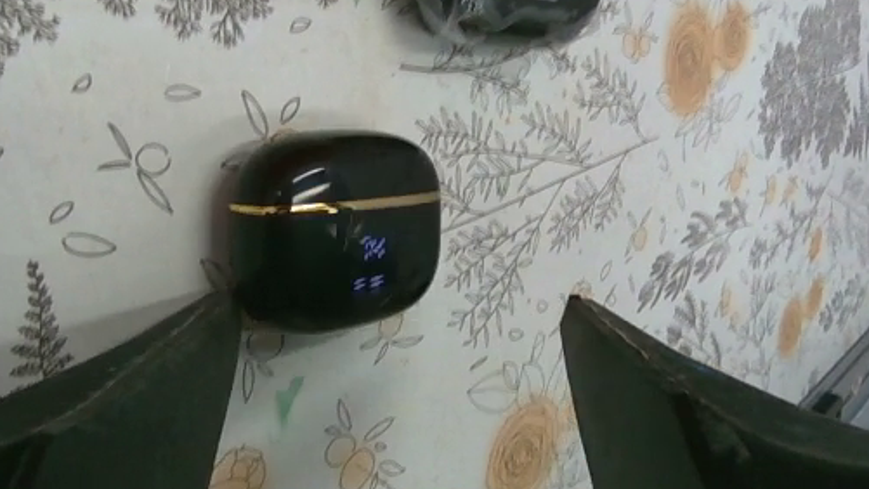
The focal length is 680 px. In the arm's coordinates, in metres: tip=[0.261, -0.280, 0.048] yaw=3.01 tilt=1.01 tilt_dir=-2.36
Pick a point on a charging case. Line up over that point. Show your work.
Charging case: at (332, 224)
Going straight down, the gripper lands at: (391, 310)
Gap right in the picture ≈ -0.016 m
Gap up in the picture ≈ 0.021 m
Picture right, in the arm's axes = (cos(yaw), sin(yaw)) = (cos(3.01), sin(3.01)) = (-0.991, 0.131)
Picture up, in the arm's axes = (-sin(yaw), cos(yaw)) = (-0.131, -0.991)
Move = gap right × picture right + gap up × picture up = -0.016 × (-0.991, 0.131) + 0.021 × (-0.131, -0.991) = (0.013, -0.023) m
Target = tip + move = (0.261, -0.280) + (0.013, -0.023) = (0.274, -0.303) m
Length of the move = √(0.013² + (-0.023)²) = 0.026 m
Already lined up (within 0.02 m)? 0.026 ≥ 0.02, so no
